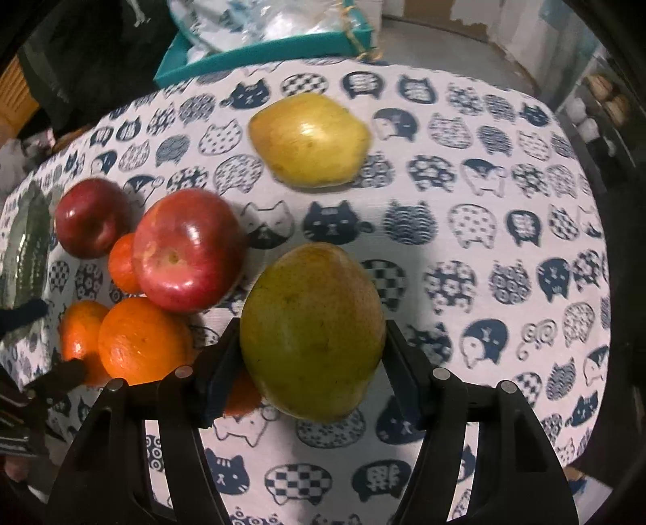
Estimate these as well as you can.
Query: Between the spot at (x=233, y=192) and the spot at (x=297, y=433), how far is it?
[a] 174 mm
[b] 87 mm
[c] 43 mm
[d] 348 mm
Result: a
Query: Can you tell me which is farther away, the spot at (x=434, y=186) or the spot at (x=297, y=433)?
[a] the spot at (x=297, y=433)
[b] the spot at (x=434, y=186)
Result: b
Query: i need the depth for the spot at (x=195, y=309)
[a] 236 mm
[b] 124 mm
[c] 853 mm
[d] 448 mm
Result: b
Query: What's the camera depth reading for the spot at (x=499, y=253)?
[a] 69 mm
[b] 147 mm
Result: b
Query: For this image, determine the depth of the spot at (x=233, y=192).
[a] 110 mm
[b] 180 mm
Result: b
